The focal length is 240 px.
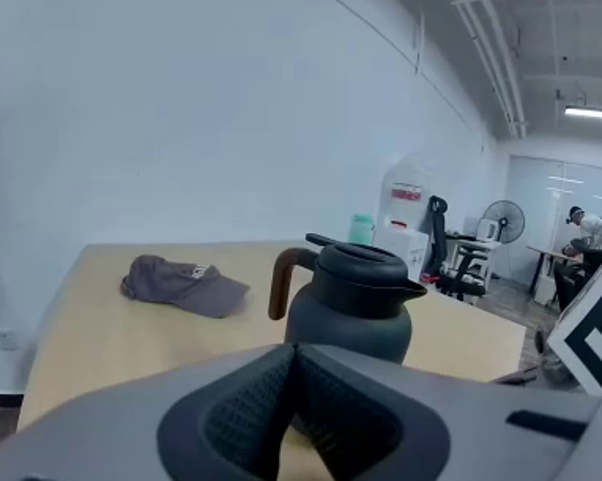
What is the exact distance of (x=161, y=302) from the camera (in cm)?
46.4

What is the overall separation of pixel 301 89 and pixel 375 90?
1.999 ft

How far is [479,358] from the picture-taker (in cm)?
40.3

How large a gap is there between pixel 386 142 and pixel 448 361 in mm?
1460

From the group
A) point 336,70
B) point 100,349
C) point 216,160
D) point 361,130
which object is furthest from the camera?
point 361,130

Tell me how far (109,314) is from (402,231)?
1555mm

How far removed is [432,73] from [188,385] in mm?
2582

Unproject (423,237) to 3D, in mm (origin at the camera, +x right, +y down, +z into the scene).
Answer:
(837, -16, 1545)

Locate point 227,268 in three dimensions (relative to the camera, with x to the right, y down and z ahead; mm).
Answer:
(-228, 90, 723)

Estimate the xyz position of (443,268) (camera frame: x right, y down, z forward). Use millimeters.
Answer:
(1395, 288, 2156)

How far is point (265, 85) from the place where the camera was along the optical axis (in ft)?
2.999

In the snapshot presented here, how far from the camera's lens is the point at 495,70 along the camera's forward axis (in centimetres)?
189.6

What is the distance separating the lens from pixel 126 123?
0.656 metres

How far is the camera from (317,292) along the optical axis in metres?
0.240

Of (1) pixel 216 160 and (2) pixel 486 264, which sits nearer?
(1) pixel 216 160

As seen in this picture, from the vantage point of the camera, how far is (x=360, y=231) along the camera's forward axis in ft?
2.089

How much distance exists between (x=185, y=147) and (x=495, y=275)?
541.8cm

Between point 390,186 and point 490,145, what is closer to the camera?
point 390,186

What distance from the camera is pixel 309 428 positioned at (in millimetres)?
94

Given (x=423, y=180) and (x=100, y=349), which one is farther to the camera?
(x=423, y=180)

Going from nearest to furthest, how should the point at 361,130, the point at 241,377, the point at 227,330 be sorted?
the point at 241,377
the point at 227,330
the point at 361,130

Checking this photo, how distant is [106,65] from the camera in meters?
0.543

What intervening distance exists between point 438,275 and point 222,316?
221.1 cm
